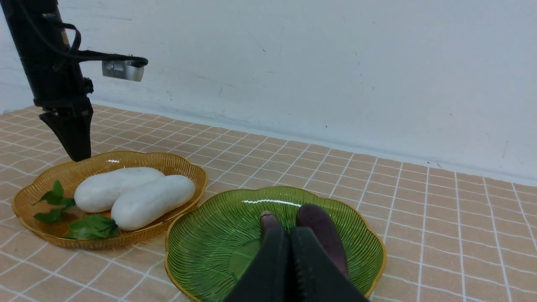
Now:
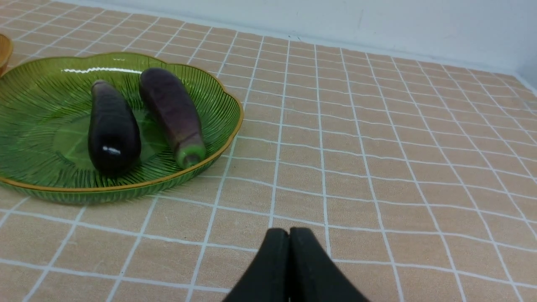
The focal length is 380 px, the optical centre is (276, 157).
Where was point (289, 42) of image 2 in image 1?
[428, 169]
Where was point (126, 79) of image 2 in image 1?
[285, 208]
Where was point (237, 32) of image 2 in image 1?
[377, 158]
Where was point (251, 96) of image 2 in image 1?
[391, 229]
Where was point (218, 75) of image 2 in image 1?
[359, 204]
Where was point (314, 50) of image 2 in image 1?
[455, 179]
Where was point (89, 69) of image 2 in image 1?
[258, 200]
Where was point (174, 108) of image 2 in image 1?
[325, 245]
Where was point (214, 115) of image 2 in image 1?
[358, 250]
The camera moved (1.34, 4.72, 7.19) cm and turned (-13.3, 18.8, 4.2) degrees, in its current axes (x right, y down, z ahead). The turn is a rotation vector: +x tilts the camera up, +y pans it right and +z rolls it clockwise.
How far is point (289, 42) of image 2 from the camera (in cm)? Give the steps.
Match in image 1: (428, 169)
Lens distortion: small
Without the rotation = (428, 169) rotated by (13.3, -18.8, -4.2) degrees = (295, 75)
Parallax in y = 75 - 42 = 33 px
Pixels from centre = 75 - 157 = -82 px
Depth = (focal length * move down - pixels from centre * move ahead) / parallax = (380 * 4.72 - (-82) * 7.19) / 33 = (1793.6 - (-589.58)) / 33 = 2383.18 / 33 = 72.2 cm
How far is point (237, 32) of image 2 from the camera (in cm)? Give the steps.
Match in image 1: (377, 158)
Lens distortion: small
Without the rotation = (377, 158) rotated by (13.3, -18.8, -4.2) degrees = (247, 66)
Parallax in y = 66 - 32 = 34 px
Pixels from centre = 66 - 157 = -91 px
Depth = (focal length * move down - pixels from centre * move ahead) / parallax = (380 * 4.72 - (-91) * 7.19) / 34 = (1793.6 - (-654.29)) / 34 = 2447.89 / 34 = 72.0 cm
